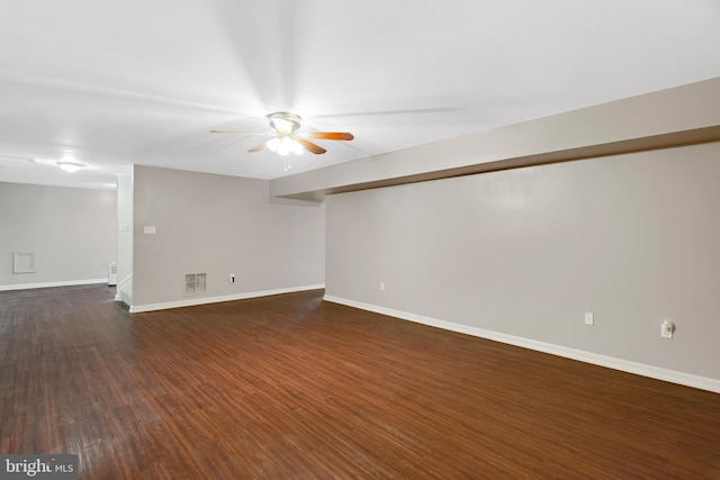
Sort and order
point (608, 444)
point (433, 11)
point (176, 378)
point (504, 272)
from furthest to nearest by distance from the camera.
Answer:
1. point (504, 272)
2. point (176, 378)
3. point (608, 444)
4. point (433, 11)

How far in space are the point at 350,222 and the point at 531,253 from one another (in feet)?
10.7

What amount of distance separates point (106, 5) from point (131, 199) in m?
5.18

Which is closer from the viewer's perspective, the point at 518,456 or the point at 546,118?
the point at 518,456

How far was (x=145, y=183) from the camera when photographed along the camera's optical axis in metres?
5.88

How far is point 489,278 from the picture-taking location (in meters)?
4.41

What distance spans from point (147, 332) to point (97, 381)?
1.66 meters

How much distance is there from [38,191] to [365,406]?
31.8 feet

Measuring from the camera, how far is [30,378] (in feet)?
10.2

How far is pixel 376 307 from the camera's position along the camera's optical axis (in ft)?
19.4

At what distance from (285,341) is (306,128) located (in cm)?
259

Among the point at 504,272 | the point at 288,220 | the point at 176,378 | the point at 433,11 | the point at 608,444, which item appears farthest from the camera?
the point at 288,220

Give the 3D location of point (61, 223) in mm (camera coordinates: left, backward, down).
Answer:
(7336, -8352, -414)

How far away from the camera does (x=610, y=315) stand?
3.48 m

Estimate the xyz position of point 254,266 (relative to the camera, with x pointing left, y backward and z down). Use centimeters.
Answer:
(225, -726, 58)

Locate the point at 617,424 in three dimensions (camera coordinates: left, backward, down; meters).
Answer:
(-1.82, -2.41, 1.31)

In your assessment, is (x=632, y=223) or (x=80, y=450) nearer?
(x=80, y=450)

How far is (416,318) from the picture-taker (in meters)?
5.28

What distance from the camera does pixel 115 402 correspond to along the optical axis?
8.84 feet

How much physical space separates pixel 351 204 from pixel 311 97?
3501mm

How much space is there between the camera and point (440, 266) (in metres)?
4.95

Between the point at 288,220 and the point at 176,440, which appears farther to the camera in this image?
the point at 288,220

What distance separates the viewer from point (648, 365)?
3256mm
